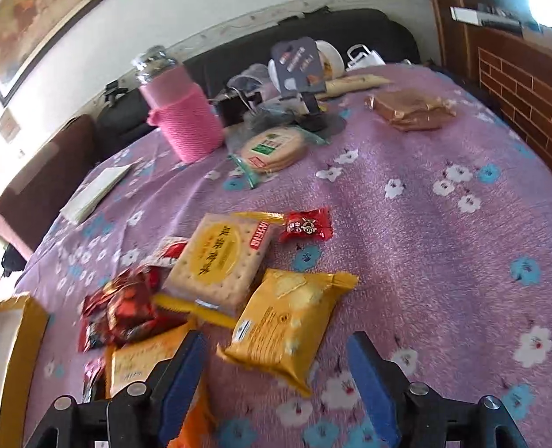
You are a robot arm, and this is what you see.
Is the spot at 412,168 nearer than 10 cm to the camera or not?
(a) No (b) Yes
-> (a) No
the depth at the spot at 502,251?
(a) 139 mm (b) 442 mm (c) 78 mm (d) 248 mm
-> (a) 139 mm
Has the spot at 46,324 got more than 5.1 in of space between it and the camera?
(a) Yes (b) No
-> (a) Yes
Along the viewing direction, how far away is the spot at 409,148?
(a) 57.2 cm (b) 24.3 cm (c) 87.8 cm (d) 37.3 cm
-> (b) 24.3 cm
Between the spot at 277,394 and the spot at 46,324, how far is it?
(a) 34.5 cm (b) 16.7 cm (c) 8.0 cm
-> (a) 34.5 cm
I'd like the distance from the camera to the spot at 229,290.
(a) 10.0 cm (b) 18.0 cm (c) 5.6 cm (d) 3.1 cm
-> (b) 18.0 cm
